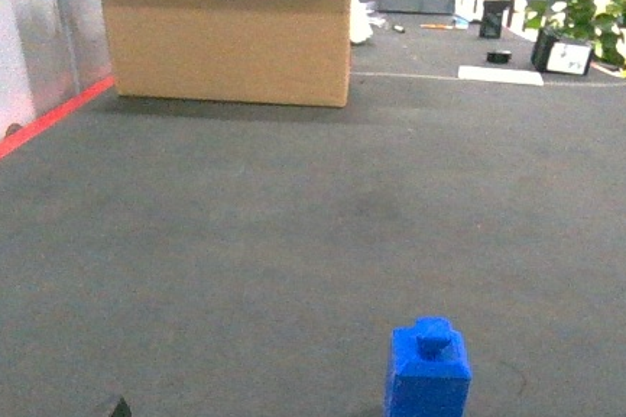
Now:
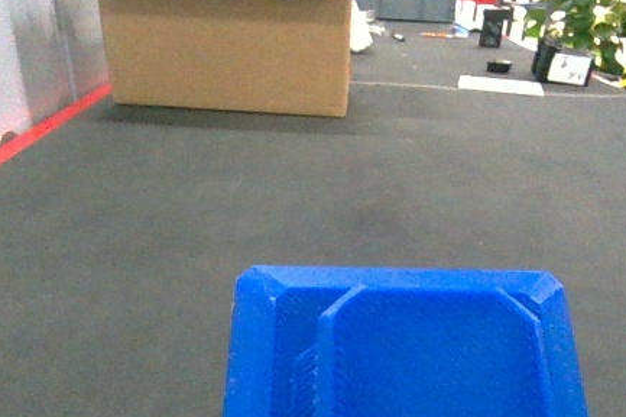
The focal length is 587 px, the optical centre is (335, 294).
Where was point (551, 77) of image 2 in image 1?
[551, 66]
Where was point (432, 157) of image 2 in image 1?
[432, 145]
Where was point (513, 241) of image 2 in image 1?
[511, 225]
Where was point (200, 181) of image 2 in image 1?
[203, 170]
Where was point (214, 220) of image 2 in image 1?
[217, 207]
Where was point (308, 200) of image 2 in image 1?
[309, 187]
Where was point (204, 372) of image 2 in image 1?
[210, 350]
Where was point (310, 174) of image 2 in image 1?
[311, 162]
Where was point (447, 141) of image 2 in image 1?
[446, 129]
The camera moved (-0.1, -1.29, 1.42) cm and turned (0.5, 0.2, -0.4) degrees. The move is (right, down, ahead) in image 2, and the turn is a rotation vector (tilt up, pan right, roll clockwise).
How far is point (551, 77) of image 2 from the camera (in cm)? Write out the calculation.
Match in image 1: (551, 66)
Lens distortion: small
Without the rotation = (551, 66) rotated by (-0.5, -0.2, 0.4) degrees = (550, 74)
Parallax in y = 74 - 77 = -3 px, too small to triangulate
Depth by eye ≈ 159.0 cm
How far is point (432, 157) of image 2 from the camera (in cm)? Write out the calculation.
Match in image 1: (432, 145)
Lens distortion: small
Without the rotation = (432, 145) rotated by (-0.5, -0.2, 0.4) degrees = (431, 151)
Parallax in y = 151 - 157 = -6 px, too small to triangulate
Depth by eye ≈ 96.7 cm
